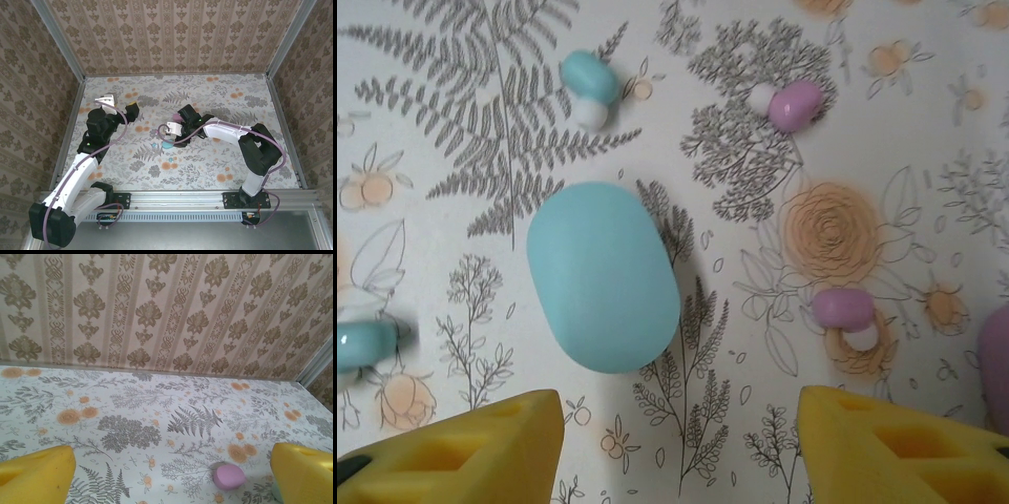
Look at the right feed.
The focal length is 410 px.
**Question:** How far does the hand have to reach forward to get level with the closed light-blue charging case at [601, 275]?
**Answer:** Around 1.5 in

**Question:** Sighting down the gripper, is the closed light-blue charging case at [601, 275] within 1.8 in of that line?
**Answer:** Yes

